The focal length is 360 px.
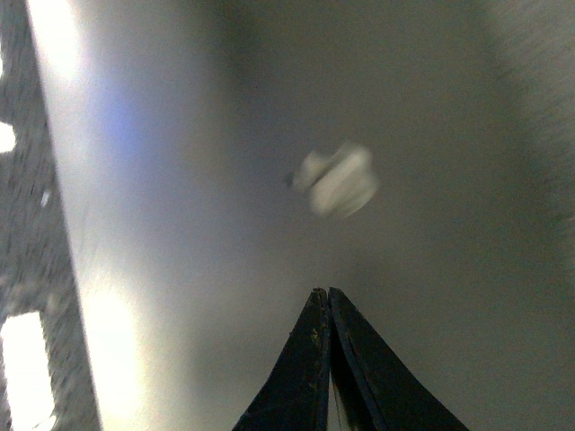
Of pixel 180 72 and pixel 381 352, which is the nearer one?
pixel 381 352

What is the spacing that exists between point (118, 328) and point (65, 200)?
2.14 inches

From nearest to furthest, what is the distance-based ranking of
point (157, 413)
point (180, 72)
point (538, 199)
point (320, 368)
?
point (320, 368)
point (157, 413)
point (180, 72)
point (538, 199)

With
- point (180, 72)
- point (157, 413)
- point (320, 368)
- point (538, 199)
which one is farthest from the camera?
point (538, 199)

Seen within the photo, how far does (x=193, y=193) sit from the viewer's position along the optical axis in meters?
0.15

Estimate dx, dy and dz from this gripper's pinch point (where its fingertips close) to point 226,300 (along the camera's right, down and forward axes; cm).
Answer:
(-3.2, 0.9, 4.0)

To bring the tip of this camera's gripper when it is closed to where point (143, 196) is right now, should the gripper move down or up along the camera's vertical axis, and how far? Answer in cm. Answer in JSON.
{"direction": "up", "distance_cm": 3.2}

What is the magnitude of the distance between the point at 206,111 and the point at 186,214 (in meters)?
0.05

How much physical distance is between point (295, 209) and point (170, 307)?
6.3 centimetres

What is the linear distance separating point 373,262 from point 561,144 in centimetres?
13.3

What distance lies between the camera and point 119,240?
0.455 ft

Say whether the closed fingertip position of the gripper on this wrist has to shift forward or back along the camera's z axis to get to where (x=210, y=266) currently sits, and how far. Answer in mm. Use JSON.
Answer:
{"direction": "forward", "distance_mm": 41}

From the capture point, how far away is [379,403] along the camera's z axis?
0.06 meters

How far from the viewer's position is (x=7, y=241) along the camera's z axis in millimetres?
136

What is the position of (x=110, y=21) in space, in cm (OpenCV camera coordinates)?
(-7.7, -8.7, 15.4)

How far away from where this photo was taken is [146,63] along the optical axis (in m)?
0.15

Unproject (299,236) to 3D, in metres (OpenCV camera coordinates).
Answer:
(0.005, 0.007, 0.150)

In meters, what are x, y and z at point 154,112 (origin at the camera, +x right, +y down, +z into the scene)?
(-0.057, -0.045, 0.151)

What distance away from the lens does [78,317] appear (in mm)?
134

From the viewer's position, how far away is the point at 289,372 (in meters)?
0.07

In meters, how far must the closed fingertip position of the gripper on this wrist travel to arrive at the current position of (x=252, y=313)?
0.05

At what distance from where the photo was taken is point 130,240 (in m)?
0.14

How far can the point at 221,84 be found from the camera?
15.8 centimetres

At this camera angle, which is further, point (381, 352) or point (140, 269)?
point (140, 269)

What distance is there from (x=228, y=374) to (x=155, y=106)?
0.11 m

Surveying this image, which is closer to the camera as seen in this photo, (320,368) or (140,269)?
(320,368)

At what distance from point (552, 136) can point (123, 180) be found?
0.22m
